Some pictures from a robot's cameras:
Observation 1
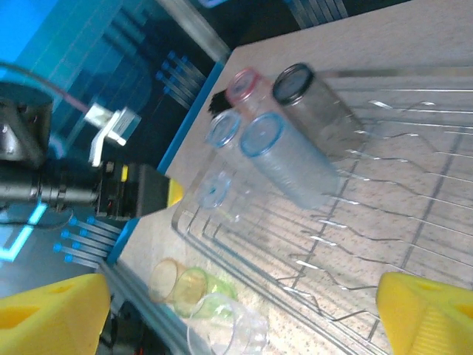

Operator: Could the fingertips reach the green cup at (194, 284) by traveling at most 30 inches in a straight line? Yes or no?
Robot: yes
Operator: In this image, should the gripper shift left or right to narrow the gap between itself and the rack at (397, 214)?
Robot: right
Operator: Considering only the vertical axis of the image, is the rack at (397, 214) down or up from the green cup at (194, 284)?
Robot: up
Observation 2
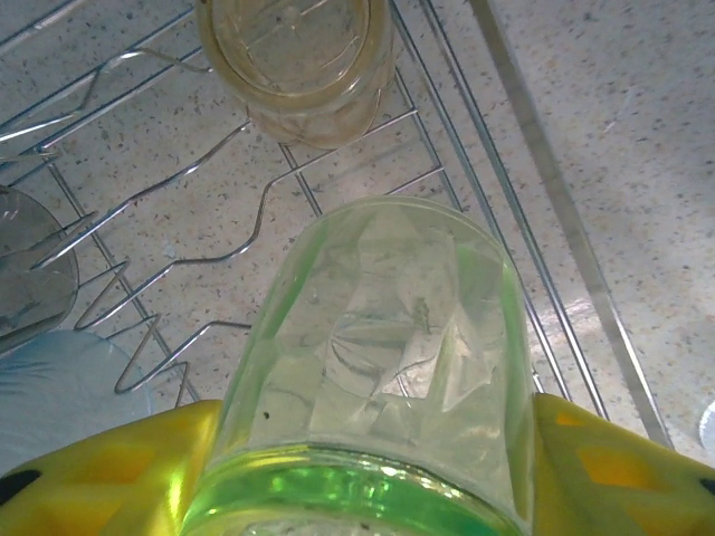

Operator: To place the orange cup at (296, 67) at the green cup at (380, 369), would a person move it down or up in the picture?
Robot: down
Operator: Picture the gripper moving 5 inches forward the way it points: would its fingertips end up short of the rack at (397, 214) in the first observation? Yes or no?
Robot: yes
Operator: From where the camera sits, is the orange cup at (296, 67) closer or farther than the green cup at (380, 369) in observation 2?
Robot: farther
